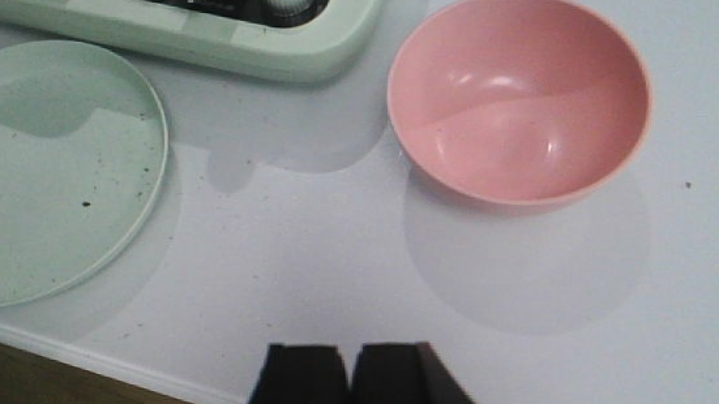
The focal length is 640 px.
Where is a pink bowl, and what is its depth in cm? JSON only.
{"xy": [520, 91], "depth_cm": 37.7}
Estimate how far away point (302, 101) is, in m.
0.42
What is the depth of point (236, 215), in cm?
38.6
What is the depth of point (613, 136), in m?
0.35
